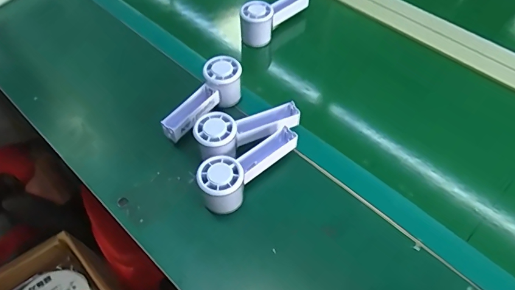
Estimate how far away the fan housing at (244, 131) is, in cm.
55.4
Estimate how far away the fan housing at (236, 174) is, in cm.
52.0
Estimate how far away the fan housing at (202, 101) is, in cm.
58.7
